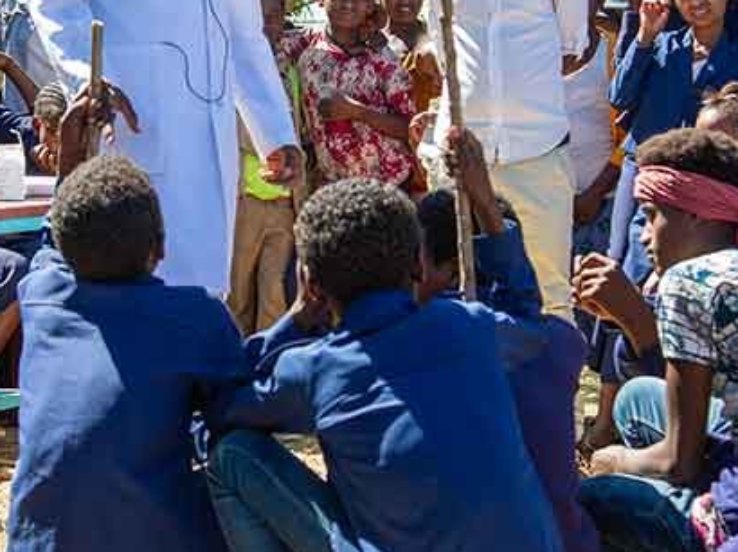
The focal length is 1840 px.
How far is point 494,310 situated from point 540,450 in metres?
0.30

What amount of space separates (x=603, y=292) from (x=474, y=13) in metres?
2.52

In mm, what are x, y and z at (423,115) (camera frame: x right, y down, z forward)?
(194, -567, 6495)

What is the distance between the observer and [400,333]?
3446mm

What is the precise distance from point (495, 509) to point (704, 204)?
3.23 feet

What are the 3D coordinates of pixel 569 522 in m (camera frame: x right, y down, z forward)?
(0.42, 0.51, 3.91)

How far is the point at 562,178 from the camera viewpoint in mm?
6475

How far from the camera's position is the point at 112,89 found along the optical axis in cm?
405

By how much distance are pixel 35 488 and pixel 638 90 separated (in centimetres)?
349

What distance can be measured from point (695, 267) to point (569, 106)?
3394mm

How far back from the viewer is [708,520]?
4.00m

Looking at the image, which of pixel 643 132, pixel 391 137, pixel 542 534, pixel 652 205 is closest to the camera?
pixel 542 534

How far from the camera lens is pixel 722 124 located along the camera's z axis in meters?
5.62

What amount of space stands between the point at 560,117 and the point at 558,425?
8.79ft

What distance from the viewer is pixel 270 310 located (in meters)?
8.02

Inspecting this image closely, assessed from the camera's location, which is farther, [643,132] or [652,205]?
[643,132]

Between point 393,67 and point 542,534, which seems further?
point 393,67

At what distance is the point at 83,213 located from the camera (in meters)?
3.69

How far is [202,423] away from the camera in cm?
385

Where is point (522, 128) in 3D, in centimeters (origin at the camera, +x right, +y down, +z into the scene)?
(53, -51, 636)

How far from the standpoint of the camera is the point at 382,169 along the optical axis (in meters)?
7.80

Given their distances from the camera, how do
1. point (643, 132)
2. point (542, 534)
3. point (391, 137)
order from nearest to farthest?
point (542, 534) < point (643, 132) < point (391, 137)

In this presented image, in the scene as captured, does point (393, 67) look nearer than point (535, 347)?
No
